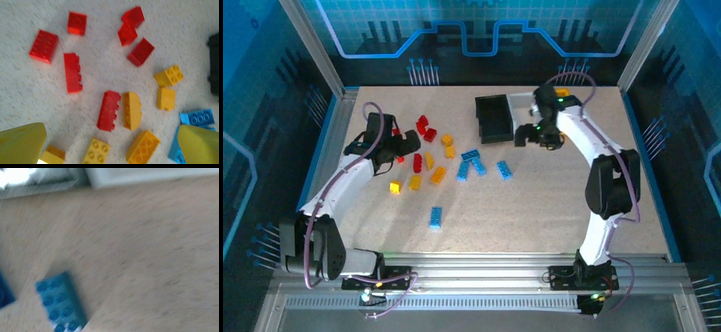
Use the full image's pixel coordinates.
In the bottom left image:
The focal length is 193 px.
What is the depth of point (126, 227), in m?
0.185
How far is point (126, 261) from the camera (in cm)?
19.4
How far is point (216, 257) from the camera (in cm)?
17.7
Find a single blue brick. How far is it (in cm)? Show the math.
Location: (60, 302)
Endpoints: (46, 311), (79, 298)
Size in pixels = sqrt((79 - 46)^2 + (311 - 298)^2) = 35 px
True size ≈ 3.6 cm
Depth = focal length * true size / size in pixels = 193 * 3.6 / 35 = 19.9 cm
